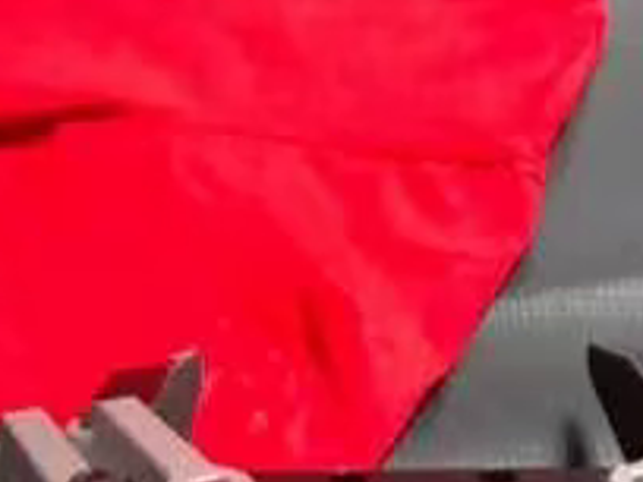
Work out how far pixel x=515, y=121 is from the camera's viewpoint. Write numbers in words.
thirty centimetres
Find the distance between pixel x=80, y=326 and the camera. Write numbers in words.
twenty-six centimetres
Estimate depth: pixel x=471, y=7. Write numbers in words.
thirty-four centimetres
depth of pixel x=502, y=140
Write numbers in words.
twenty-nine centimetres
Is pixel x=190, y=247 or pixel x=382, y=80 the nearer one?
pixel x=190, y=247
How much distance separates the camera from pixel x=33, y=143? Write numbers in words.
thirty-one centimetres
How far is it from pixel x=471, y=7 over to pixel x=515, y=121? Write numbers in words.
six centimetres
